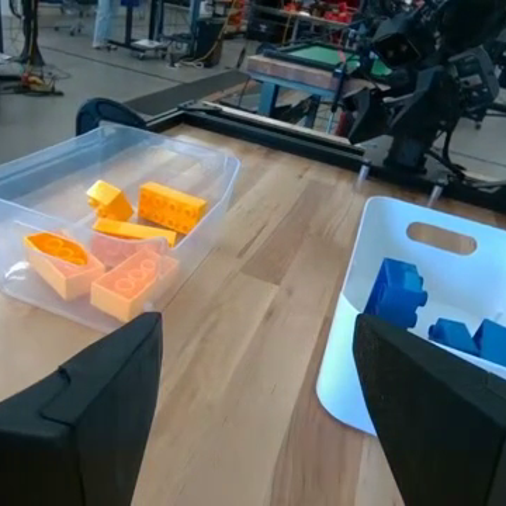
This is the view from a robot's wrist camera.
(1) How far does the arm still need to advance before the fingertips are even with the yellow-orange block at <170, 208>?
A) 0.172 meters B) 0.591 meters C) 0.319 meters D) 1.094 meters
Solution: C) 0.319 meters
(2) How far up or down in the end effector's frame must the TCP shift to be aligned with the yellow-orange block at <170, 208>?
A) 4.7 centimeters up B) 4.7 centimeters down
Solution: B) 4.7 centimeters down
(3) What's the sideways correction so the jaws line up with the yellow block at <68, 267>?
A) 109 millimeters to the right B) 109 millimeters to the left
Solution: B) 109 millimeters to the left
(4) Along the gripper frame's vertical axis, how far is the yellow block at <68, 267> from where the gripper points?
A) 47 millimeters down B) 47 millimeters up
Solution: A) 47 millimeters down
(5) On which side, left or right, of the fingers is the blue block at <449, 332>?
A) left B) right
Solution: B) right
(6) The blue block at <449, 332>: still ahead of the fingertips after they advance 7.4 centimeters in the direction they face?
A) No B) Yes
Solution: B) Yes
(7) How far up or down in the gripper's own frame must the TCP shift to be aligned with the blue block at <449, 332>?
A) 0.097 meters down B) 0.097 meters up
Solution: A) 0.097 meters down
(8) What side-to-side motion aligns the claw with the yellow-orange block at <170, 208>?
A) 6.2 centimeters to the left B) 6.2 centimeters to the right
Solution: A) 6.2 centimeters to the left
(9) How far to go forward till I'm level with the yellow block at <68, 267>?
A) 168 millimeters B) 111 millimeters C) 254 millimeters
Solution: A) 168 millimeters
